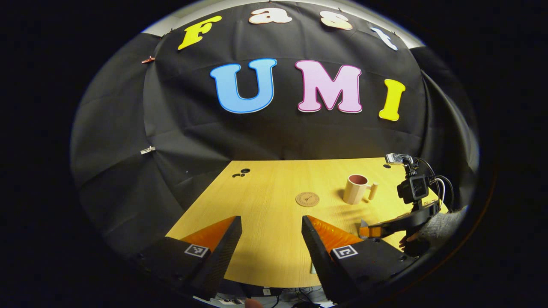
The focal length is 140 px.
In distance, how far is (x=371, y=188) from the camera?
38.9cm

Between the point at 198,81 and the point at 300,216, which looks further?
the point at 198,81

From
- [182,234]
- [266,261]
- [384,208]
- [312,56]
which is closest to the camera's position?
[266,261]

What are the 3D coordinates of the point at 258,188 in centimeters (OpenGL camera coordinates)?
(-6.5, -14.9, -56.1)

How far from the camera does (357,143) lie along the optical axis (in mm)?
692

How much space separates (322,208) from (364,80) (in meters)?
0.737

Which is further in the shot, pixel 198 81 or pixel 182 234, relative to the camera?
pixel 198 81

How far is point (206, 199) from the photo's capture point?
0.484m

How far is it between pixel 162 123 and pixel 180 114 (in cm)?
13.1

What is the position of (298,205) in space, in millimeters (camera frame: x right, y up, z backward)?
(87, -195, -456)

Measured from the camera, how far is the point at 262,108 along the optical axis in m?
0.632

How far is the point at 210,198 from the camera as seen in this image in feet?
1.617

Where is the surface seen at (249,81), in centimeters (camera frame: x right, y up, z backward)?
(-11.7, 41.6, -55.6)

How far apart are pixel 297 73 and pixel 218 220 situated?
76.3 centimetres

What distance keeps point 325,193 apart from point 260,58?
75.8cm

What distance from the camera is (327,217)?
38.8 centimetres

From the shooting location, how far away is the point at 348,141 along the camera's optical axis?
0.692 metres

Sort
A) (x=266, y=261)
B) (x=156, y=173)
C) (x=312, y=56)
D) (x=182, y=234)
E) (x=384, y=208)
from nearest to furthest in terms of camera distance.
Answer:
1. (x=266, y=261)
2. (x=182, y=234)
3. (x=384, y=208)
4. (x=312, y=56)
5. (x=156, y=173)

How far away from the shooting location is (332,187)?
1.772 feet

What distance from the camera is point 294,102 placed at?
60.5 cm

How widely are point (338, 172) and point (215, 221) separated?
61.5 cm

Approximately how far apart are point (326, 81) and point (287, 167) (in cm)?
54.6
